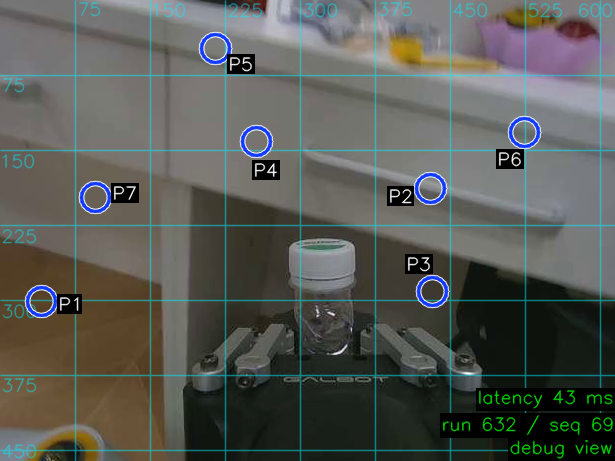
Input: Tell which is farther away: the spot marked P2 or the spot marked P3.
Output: Measured from the camera, the farther of the spot marked P2 and the spot marked P3 is the spot marked P3.
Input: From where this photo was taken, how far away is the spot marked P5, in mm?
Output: The spot marked P5 appears at a camera distance of 338 mm.
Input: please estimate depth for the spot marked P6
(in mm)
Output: The camera sees the spot marked P6 at a depth of 318 mm.
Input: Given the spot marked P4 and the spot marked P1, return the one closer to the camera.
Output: Between the spot marked P4 and the spot marked P1, the lens is nearest to the spot marked P4.
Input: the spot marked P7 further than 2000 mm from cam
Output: no
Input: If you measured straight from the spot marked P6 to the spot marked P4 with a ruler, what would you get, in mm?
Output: The distance of the spot marked P6 from the spot marked P4 is about 237 mm.
